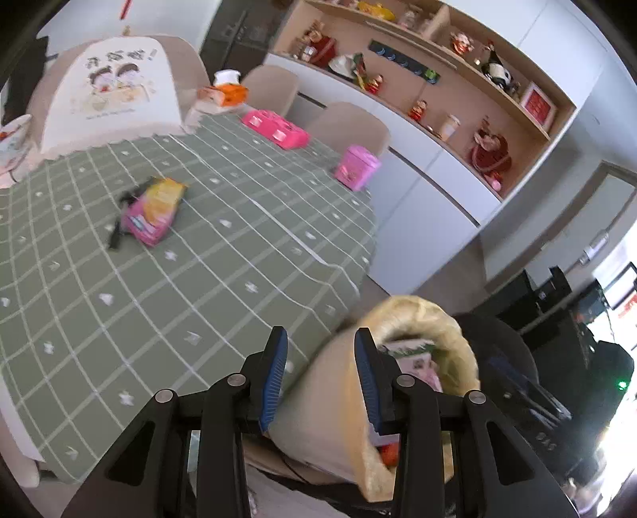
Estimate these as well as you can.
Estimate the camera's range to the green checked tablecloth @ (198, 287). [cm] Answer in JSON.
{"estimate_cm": 25.5}
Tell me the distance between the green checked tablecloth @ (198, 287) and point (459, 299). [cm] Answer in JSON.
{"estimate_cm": 231.9}
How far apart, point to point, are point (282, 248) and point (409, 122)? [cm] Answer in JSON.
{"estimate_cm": 108.2}
